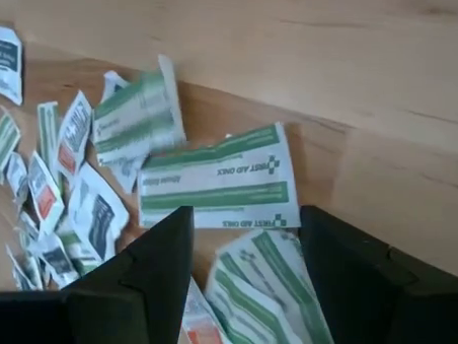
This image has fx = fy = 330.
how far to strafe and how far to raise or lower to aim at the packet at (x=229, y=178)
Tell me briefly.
I'd say 7 millimetres left and 4 millimetres up.
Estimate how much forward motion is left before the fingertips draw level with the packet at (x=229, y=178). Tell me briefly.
Approx. 24 millimetres.
